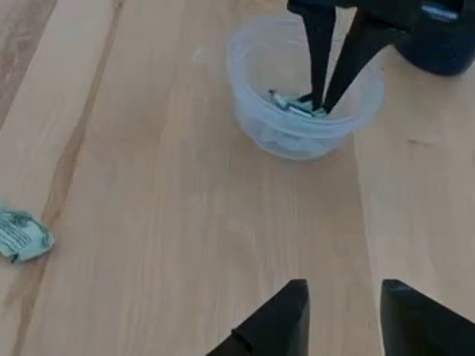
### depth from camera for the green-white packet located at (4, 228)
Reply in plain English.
I'd say 22.8 centimetres.

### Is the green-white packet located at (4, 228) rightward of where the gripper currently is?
No.

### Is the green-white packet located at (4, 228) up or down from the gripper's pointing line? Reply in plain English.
Move the gripper down.

